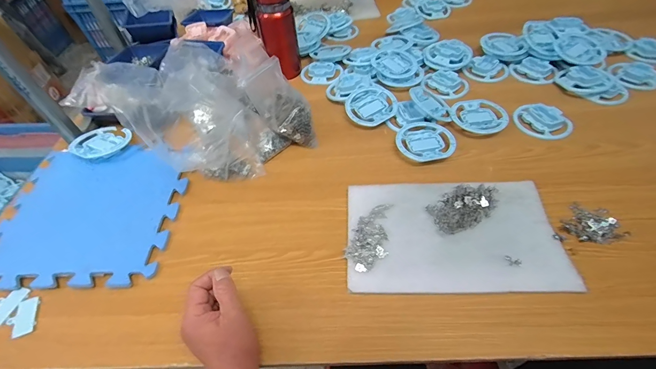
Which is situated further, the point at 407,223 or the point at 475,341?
the point at 407,223

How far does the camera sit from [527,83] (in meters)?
0.724

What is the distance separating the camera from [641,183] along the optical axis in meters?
0.542

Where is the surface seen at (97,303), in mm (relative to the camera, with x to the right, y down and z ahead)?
(-331, 171, 463)

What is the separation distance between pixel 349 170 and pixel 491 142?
0.889 feet

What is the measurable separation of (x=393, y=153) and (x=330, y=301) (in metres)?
0.308

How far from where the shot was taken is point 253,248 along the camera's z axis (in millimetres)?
498

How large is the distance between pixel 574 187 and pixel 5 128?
6.539 feet

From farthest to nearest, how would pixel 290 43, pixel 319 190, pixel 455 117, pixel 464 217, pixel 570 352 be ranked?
pixel 290 43
pixel 455 117
pixel 319 190
pixel 464 217
pixel 570 352

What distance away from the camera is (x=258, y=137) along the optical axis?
63.0 centimetres

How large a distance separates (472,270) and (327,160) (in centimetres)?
30.4

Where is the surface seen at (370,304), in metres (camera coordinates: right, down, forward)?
(0.056, 0.161, 0.432)

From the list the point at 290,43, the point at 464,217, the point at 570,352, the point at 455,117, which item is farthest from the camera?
the point at 290,43

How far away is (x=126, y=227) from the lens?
528mm

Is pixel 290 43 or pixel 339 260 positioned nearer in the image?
pixel 339 260

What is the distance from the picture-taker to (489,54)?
77.4 centimetres

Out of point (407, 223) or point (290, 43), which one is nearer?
point (407, 223)

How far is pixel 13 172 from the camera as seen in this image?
1.560 m

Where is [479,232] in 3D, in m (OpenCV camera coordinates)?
(0.224, 0.072, 0.479)

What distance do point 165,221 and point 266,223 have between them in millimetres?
172

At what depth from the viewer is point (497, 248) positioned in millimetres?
464

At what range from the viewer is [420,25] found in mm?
869

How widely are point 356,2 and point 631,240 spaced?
3.225ft
